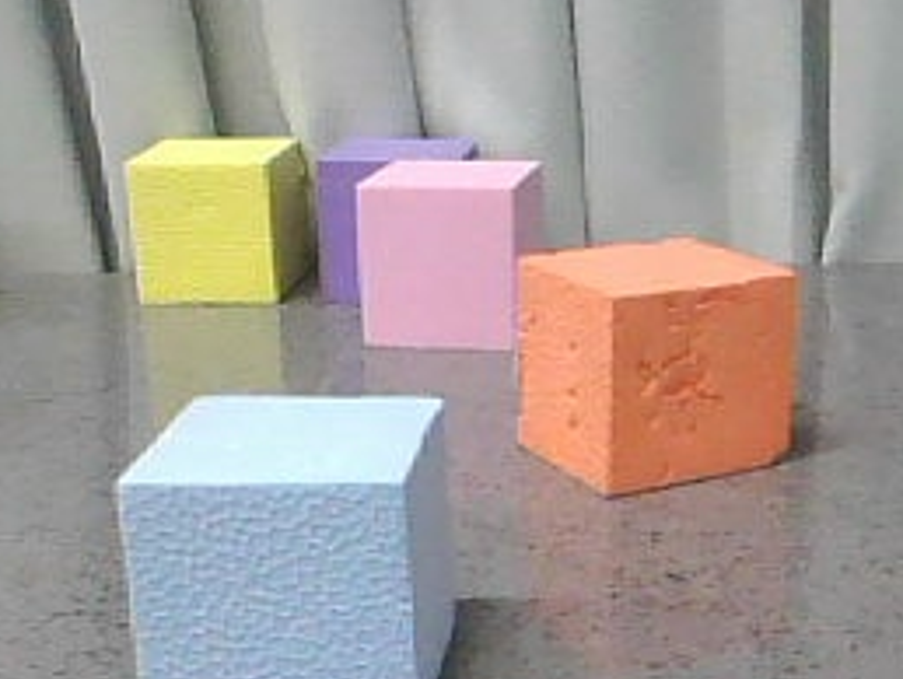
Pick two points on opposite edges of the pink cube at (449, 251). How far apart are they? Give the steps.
Real size ≈ 6.8 cm
Endpoints: (449, 162), (449, 344)
Size in the image = 344 - 162 = 182 px
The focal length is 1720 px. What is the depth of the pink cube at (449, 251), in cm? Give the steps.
Distance from the camera = focal length * real size / size in the image = 1720 * 6.8 / 182 = 64.3 cm
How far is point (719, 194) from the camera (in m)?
0.77
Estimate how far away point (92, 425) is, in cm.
57.5
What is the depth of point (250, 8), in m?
0.75
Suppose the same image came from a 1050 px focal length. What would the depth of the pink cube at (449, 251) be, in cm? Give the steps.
Distance from the camera = focal length * real size / size in the image = 1050 * 6.8 / 182 = 39.2 cm
